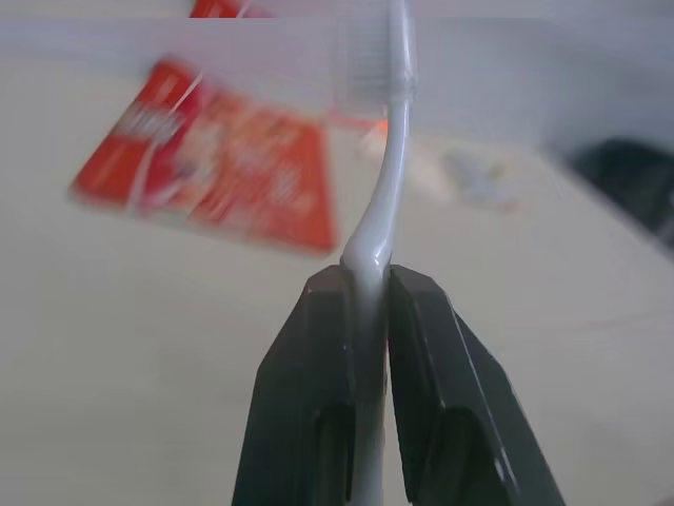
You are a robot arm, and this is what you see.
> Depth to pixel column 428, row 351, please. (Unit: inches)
2.5 inches
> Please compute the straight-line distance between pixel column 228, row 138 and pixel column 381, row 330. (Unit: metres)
0.367 metres
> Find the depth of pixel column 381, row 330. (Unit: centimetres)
8.8 centimetres
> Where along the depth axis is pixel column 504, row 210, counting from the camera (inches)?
20.6 inches
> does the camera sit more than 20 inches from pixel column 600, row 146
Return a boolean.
true
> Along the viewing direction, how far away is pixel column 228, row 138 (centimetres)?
41.0 centimetres
